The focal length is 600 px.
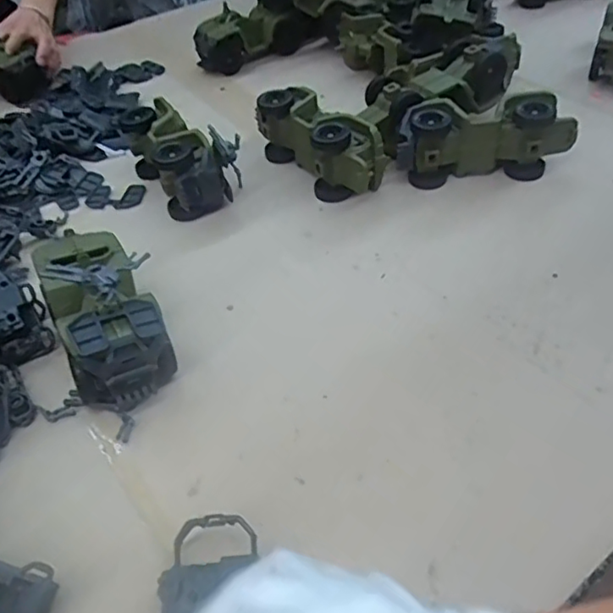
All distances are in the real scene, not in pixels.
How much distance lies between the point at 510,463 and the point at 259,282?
0.962ft

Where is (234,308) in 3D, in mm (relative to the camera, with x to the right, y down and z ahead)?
(-70, 2, 578)

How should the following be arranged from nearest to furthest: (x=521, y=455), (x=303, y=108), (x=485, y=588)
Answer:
1. (x=485, y=588)
2. (x=521, y=455)
3. (x=303, y=108)

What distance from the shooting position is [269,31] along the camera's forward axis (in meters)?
0.957

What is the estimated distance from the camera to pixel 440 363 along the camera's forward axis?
1.654 ft

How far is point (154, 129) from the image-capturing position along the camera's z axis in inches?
27.56

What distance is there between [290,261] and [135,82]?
53.0cm

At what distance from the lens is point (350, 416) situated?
0.476 m

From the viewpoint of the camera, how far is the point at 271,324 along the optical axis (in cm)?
56.0

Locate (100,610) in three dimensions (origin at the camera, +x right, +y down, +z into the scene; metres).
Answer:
(-0.131, 0.192, 0.377)

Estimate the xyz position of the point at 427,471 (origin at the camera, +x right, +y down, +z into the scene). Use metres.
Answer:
(0.089, 0.120, 0.434)

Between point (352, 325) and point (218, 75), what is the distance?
59.3 centimetres

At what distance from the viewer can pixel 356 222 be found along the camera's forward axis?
0.650 metres

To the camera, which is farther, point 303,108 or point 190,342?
point 303,108

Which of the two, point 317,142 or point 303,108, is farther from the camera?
point 303,108

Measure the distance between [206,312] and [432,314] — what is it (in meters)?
0.214

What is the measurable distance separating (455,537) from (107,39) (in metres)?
1.038

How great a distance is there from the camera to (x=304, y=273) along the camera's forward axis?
23.98 inches

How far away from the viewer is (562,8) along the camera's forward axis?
1.064 meters

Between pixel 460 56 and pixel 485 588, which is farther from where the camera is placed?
pixel 460 56

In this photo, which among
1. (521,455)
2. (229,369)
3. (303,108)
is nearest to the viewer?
(521,455)

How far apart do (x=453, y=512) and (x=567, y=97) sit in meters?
0.632

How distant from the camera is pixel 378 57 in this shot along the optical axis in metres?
0.845
